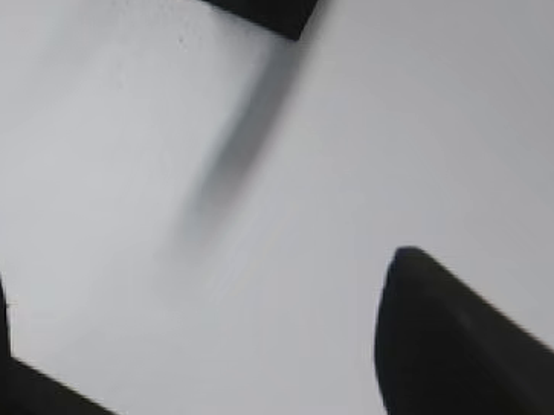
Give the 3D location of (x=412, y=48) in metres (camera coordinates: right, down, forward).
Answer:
(0.064, -0.076, 0.358)

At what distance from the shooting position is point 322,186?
0.33 metres

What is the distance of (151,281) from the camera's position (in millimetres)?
313

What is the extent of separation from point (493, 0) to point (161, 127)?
17.3cm

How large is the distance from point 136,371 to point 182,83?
0.13 metres

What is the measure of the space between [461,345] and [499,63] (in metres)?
0.29

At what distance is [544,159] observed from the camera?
34.9 centimetres

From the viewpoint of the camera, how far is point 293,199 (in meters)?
0.33

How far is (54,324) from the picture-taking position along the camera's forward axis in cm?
30.3

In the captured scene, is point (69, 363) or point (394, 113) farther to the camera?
point (394, 113)

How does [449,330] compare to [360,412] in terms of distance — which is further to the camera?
[360,412]

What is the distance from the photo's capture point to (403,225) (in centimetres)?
33.3

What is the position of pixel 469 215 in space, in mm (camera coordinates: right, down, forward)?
(83, 3, 337)

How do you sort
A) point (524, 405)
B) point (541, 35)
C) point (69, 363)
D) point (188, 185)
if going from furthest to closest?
point (541, 35)
point (188, 185)
point (69, 363)
point (524, 405)

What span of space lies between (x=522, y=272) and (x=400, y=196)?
5.9cm

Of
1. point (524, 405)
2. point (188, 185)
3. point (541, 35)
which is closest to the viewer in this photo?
point (524, 405)

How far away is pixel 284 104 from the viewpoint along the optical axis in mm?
343

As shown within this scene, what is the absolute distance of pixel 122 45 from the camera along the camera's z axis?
1.125 feet

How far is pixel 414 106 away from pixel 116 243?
149 mm

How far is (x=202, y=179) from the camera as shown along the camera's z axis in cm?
32.9

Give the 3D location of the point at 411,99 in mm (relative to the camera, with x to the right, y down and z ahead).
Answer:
(61, -50, 350)

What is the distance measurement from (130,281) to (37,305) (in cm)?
3.9

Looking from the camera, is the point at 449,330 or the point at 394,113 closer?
the point at 449,330
